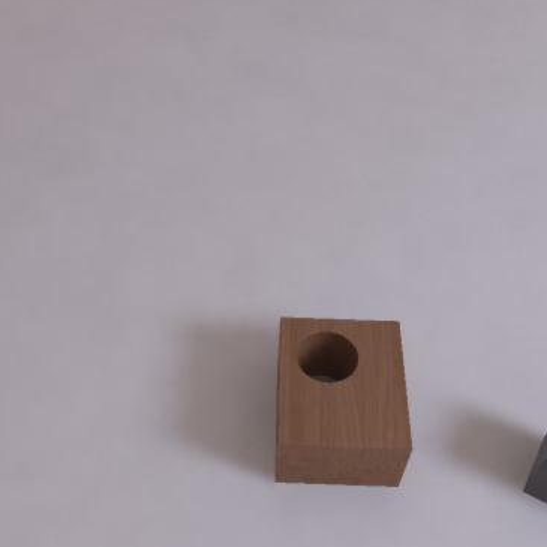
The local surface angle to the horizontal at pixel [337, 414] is 0 deg.
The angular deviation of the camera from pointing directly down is 42 deg.
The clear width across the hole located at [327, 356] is 3.1 cm.
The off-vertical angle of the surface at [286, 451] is 1 deg.
